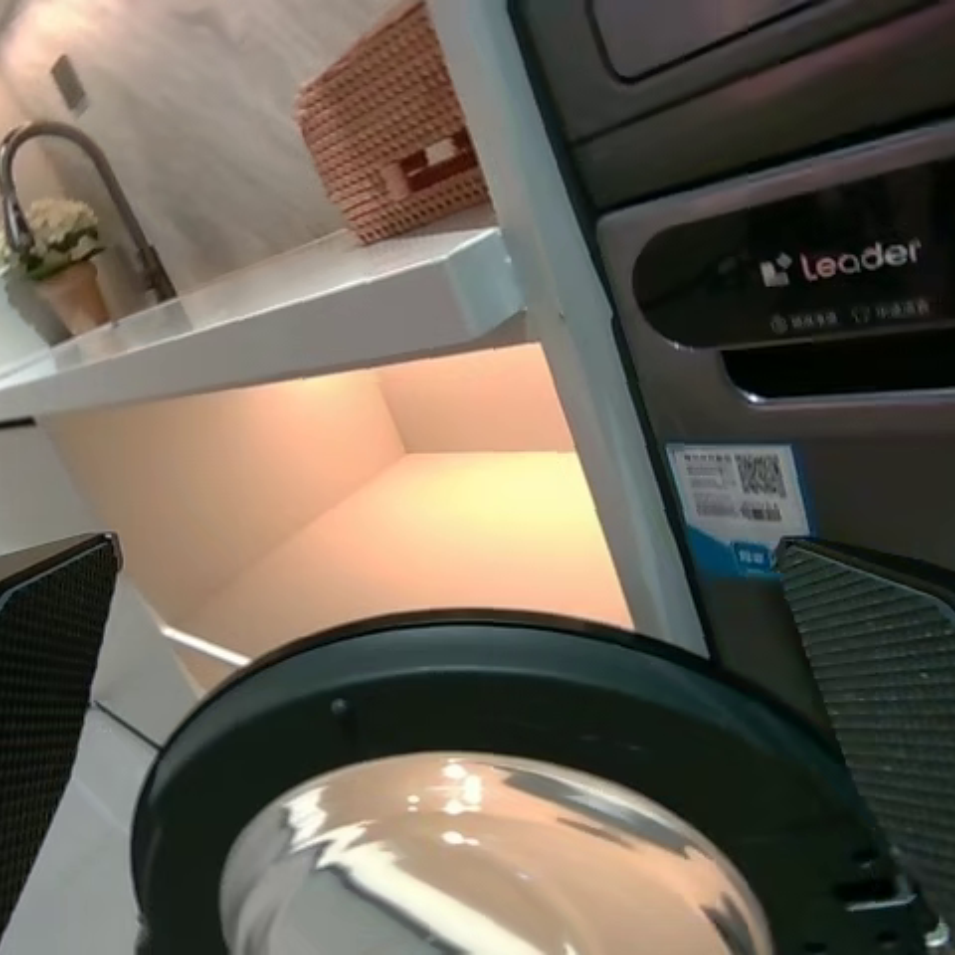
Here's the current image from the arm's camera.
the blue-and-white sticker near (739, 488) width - 55 millimetres
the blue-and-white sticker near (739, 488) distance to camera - 342 millimetres
